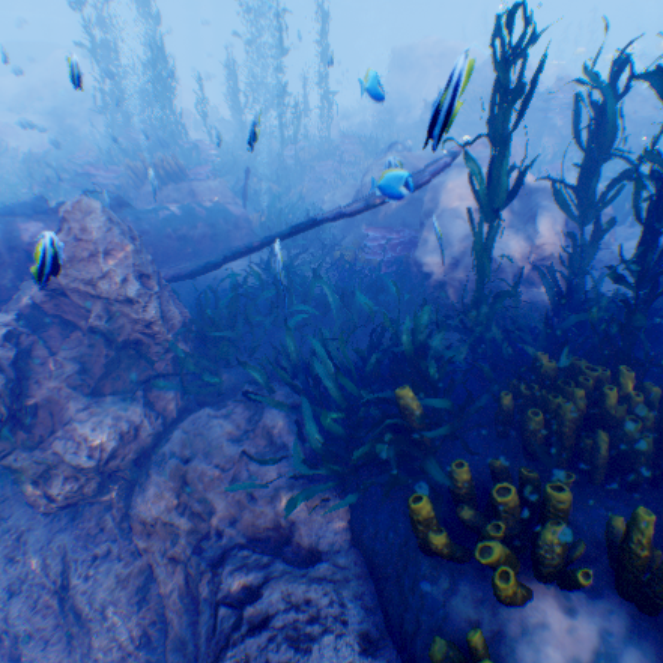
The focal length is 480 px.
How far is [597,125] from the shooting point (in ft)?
17.2

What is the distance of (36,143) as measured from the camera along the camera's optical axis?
28129mm

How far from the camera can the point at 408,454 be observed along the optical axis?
457cm

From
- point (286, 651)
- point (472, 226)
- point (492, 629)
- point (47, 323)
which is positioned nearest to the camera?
point (492, 629)

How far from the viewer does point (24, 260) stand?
7.42 m

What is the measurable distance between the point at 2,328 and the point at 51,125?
33.2 meters

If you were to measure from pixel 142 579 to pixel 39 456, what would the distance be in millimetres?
1804

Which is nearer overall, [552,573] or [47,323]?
[552,573]

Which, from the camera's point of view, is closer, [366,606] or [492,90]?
[366,606]

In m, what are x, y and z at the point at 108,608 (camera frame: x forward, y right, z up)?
(5.78, -2.48, -3.07)

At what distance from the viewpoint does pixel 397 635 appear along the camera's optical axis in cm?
354

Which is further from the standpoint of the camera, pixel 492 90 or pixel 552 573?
pixel 492 90

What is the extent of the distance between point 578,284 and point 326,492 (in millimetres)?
4140

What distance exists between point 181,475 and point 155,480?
262 millimetres

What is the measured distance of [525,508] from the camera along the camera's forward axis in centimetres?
364

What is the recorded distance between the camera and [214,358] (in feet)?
23.8

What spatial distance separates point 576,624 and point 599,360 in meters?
2.68

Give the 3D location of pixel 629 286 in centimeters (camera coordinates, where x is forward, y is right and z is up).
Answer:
(450, 287, 45)

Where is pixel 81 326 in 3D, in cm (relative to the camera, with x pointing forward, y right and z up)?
(652, -330, 9)

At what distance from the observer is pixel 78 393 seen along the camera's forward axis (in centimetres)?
608

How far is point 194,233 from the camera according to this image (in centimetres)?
1011

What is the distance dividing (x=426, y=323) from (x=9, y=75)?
48.0 meters

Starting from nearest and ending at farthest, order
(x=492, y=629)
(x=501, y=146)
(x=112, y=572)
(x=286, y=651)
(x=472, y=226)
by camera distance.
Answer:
(x=492, y=629), (x=286, y=651), (x=501, y=146), (x=472, y=226), (x=112, y=572)
